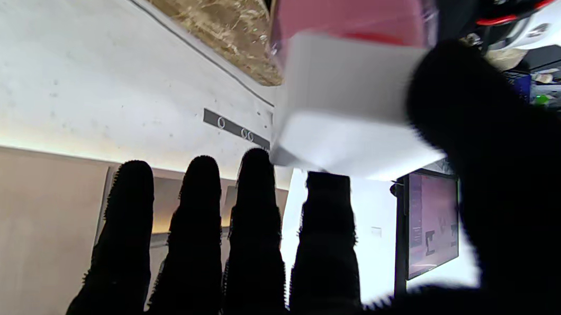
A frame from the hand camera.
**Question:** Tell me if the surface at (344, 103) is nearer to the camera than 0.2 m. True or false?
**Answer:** true

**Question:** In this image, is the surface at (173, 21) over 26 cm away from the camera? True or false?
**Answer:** true

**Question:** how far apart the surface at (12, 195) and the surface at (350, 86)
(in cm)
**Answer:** around 44.6 cm

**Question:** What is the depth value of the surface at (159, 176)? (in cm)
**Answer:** around 53.4 cm

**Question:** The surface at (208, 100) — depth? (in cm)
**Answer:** around 68.7 cm

